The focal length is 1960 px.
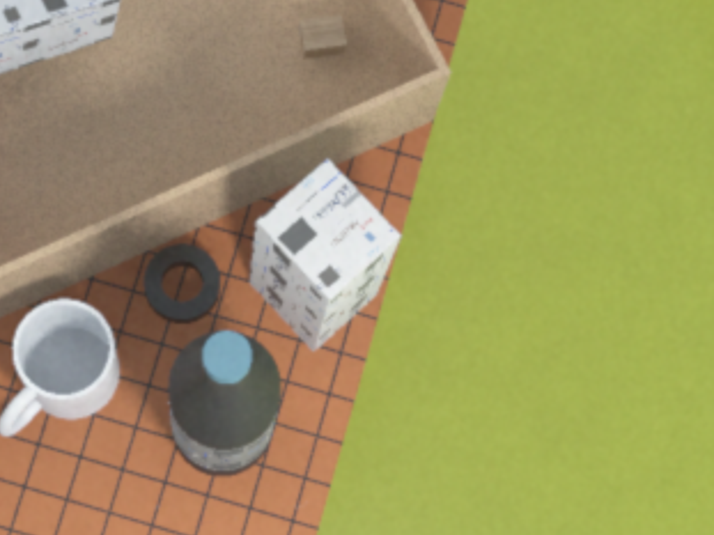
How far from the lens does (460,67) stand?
7.399 ft

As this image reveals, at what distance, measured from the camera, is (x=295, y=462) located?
1492 mm

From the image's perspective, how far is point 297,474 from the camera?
1.490 metres

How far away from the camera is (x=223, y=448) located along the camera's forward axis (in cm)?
133.3

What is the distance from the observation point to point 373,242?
4.375 ft

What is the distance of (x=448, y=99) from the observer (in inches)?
88.40

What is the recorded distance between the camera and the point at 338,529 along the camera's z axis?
212.6cm
